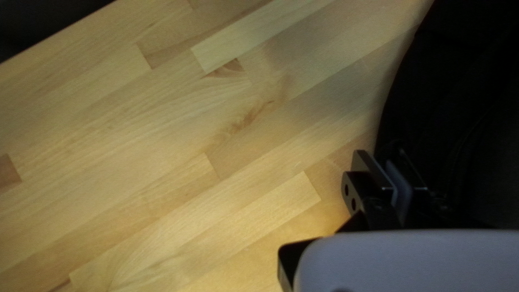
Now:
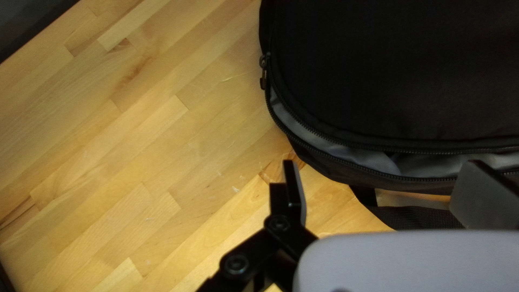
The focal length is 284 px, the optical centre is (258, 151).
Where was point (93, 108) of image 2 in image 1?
[177, 162]
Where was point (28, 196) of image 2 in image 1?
[67, 280]
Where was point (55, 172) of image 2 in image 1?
[110, 250]
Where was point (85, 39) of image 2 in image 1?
[170, 42]
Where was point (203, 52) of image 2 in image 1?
[352, 115]
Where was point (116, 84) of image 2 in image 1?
[215, 131]
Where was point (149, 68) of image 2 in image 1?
[269, 119]
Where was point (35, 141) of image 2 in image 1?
[81, 194]
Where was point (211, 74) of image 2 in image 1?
hidden
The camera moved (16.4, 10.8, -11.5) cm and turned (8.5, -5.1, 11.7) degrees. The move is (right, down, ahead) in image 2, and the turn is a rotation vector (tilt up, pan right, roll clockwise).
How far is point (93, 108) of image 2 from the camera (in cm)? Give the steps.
In image 1: (177, 162)
Lens distortion: small
Corrected for the turn = (177, 162) rotated by (-8.5, 5.1, -11.7) degrees = (210, 218)
Parallax in x = 210 - 93 = 117 px
Pixels from centre = 210 - 258 = -48 px
Depth = (focal length * move right - pixels from centre * move ahead) / parallax = (284 * 16.4 - (-48) * (-11.5)) / 117 = (4657.6 - 552) / 117 = 4105.6 / 117 = 35.1 cm
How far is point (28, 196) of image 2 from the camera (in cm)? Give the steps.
In image 1: (67, 280)
Lens distortion: small
Corrected for the turn = (67, 280) rotated by (-8.5, 5.1, -11.7) degrees = (121, 363)
Parallax in y = 363 - 196 = 167 px
Pixels from centre = 363 - 151 = 212 px
Depth = (focal length * move down - pixels from centre * move ahead) / parallax = (284 * 10.8 - 212 * (-11.5)) / 167 = (3067.2 - (-2438)) / 167 = 5505.2 / 167 = 33.0 cm
